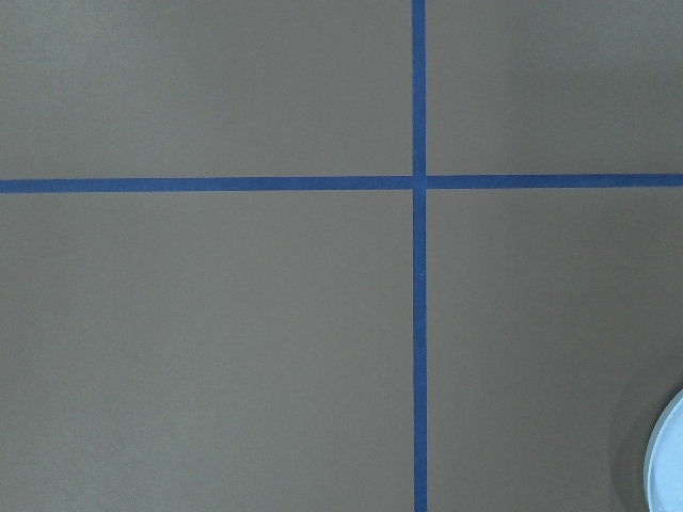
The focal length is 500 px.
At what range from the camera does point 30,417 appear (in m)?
0.375

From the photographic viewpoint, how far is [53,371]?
374 millimetres

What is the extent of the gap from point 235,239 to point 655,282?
314 mm

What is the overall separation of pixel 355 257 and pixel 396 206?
4.8cm

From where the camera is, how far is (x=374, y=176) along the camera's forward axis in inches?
14.48

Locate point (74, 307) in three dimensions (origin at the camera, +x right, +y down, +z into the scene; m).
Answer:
(-0.201, 0.037, 0.372)

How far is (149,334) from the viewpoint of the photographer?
0.372 m

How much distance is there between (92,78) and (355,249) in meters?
0.233

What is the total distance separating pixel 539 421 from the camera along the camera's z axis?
0.372 m

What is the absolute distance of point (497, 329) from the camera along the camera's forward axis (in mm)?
370

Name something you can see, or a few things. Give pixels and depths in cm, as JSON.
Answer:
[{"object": "pale blue plate", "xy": [672, 458], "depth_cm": 36.6}]

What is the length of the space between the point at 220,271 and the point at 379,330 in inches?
4.98

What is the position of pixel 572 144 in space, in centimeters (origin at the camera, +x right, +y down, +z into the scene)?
(17.0, -8.4, 36.6)

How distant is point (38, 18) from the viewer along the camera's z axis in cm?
36.7

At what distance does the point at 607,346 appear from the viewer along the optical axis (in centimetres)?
37.0
